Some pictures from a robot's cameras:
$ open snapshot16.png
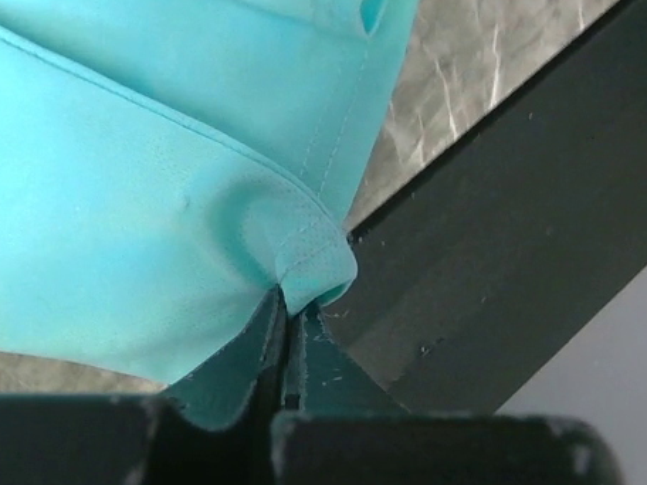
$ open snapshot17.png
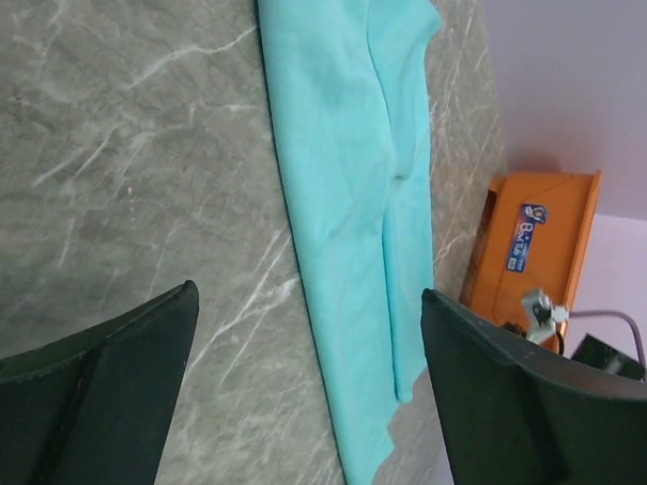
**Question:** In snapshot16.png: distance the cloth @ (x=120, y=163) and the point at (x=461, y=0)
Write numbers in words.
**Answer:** One hundred forty-three millimetres.

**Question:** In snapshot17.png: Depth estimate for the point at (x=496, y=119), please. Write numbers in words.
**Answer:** Seven hundred six millimetres.

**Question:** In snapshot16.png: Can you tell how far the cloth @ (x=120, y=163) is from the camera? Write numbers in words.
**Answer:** One hundred seventy-three millimetres.

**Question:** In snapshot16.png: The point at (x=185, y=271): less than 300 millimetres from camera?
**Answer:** Yes.

